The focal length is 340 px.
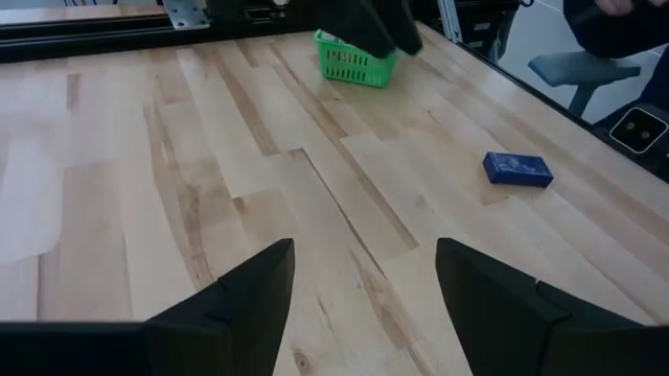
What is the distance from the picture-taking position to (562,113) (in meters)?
0.46

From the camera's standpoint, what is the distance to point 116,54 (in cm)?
45.8

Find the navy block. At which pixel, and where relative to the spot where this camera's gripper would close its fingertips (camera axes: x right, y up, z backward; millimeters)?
[518, 168], offset (177, 42, -238)

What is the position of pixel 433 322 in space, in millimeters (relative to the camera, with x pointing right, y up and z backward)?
(69, -95, -244)

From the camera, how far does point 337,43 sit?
42.0 centimetres

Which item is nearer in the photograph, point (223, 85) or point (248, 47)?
point (223, 85)

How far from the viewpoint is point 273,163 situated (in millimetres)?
342

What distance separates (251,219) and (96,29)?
0.41 meters

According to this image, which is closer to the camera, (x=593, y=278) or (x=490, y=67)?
(x=593, y=278)

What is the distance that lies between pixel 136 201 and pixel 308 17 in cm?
21.1

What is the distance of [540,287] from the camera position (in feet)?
0.23

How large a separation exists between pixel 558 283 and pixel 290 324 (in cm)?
22.0

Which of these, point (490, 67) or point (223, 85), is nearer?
point (223, 85)

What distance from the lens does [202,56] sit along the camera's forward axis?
0.48 meters

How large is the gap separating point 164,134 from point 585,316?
1.260 ft

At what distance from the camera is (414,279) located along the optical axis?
26.7 centimetres

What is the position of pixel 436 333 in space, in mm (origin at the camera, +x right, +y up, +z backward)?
(70, -101, -239)

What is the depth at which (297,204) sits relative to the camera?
309 millimetres
